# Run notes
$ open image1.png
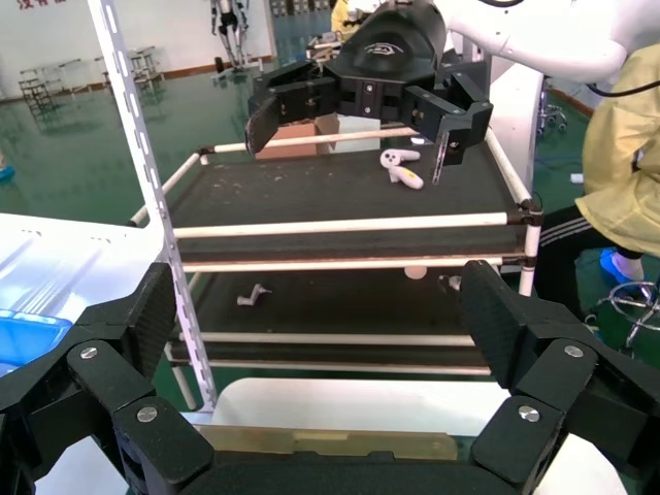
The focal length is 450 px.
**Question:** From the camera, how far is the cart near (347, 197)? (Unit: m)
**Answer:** The camera sees the cart near (347, 197) at a depth of 1.41 metres.

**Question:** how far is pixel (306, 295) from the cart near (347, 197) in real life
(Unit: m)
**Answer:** Taking depth into account, the cart near (347, 197) and pixel (306, 295) are 0.46 metres apart.

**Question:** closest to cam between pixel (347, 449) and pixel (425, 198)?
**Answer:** Of pixel (347, 449) and pixel (425, 198), the camera is closer to pixel (347, 449).

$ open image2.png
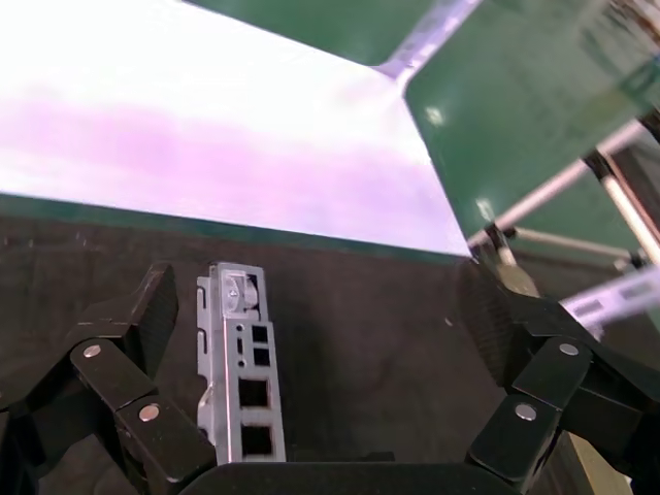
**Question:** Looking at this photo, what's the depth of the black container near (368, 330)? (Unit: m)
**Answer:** The image puts the black container near (368, 330) at a depth of 0.29 metres.

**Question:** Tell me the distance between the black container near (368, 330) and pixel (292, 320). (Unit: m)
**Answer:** distance from the black container near (368, 330) to pixel (292, 320) is roughly 0.05 metres

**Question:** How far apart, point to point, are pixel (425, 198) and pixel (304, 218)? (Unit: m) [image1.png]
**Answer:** Straight-line distance, pixel (425, 198) to pixel (304, 218): 0.37 metres.

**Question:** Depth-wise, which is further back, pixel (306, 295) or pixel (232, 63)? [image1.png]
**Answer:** Of pixel (306, 295) and pixel (232, 63), the camera is farther from pixel (232, 63).

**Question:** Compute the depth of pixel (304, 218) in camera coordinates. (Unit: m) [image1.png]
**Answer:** Pixel (304, 218) is at a depth of 1.29 metres.

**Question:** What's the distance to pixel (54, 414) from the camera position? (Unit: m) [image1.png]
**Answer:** In camera coordinates, pixel (54, 414) has a depth of 0.09 metres.

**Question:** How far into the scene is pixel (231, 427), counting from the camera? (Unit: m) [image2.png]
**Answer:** The z-distance from the camera to pixel (231, 427) is 0.19 metres.

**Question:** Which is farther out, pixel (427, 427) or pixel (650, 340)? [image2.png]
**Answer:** Of pixel (427, 427) and pixel (650, 340), the one farther from the camera is pixel (650, 340).

